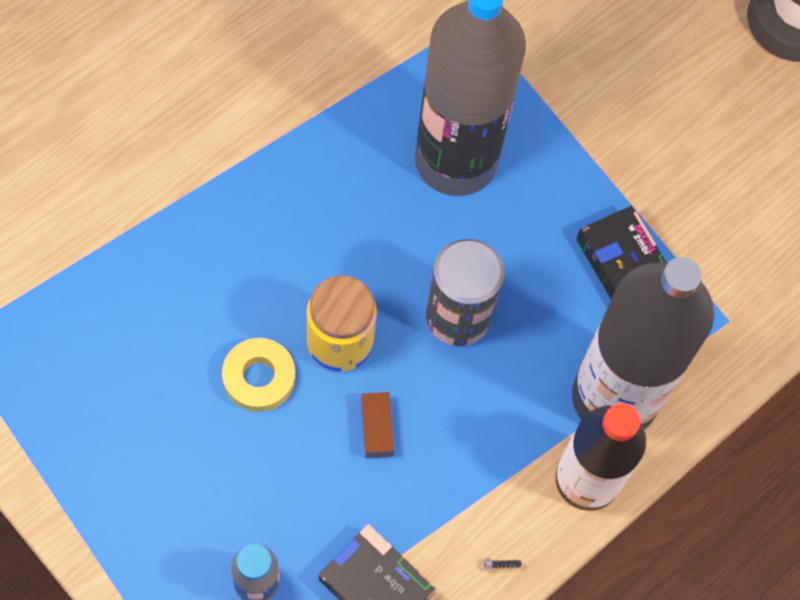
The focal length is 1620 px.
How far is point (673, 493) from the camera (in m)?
2.26
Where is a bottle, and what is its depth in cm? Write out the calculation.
Pixel: (255, 573)
Endpoints: (231, 572), (278, 572)
Size in pixels = 278 - 231 = 47 px
Physical size ≈ 4.2 cm
Distance from the camera = focal length · physical size / size in pixels = 1620 · 4.2 / 47 = 144.8 cm
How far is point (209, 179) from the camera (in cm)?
166.8
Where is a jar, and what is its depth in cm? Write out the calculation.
Pixel: (341, 323)
Endpoints: (307, 323), (374, 323)
Size in pixels = 374 - 307 = 67 px
Physical size ≈ 6.3 cm
Distance from the camera = focal length · physical size / size in pixels = 1620 · 6.3 / 67 = 152.3 cm
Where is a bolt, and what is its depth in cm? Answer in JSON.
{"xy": [501, 564], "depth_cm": 152.5}
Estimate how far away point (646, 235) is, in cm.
163.9
